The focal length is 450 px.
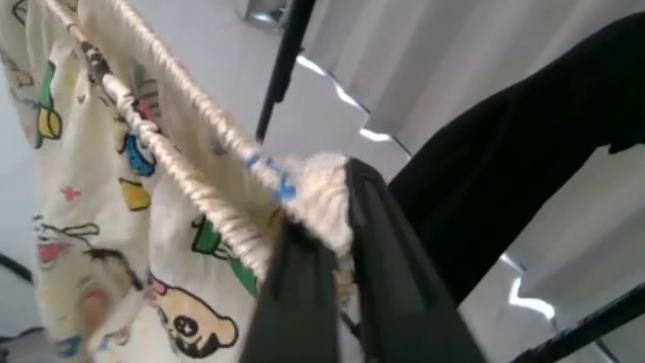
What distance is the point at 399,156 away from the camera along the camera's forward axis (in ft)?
5.65

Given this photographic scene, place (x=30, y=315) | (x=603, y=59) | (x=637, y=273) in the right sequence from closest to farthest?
1. (x=603, y=59)
2. (x=30, y=315)
3. (x=637, y=273)

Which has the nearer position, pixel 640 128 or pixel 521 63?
pixel 640 128

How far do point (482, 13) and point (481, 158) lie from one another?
40.45 inches

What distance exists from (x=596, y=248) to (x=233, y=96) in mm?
1274

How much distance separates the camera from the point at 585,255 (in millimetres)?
1287

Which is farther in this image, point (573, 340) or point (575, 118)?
point (573, 340)

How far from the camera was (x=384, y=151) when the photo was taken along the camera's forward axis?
5.642ft

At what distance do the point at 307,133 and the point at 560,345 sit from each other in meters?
1.17

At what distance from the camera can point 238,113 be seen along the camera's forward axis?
1599 mm

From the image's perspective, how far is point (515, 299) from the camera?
1453mm

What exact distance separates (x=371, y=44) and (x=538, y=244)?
897 mm

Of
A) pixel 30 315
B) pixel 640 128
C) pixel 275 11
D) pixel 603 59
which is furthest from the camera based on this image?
pixel 275 11

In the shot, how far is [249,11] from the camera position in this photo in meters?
2.02

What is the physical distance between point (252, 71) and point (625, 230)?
135.8 centimetres

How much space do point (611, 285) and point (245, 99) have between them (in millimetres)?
1316

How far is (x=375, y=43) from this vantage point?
1637 mm

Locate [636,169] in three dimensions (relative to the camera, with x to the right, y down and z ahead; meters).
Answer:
(0.804, -0.032, 1.167)

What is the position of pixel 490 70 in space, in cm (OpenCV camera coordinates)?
(51.2, -34.0, 137.5)

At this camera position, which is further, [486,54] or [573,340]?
[486,54]

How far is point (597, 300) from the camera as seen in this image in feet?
4.28

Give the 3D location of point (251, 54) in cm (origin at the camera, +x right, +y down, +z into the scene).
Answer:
(-30.4, -54.0, 185.6)

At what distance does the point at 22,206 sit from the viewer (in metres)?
1.11
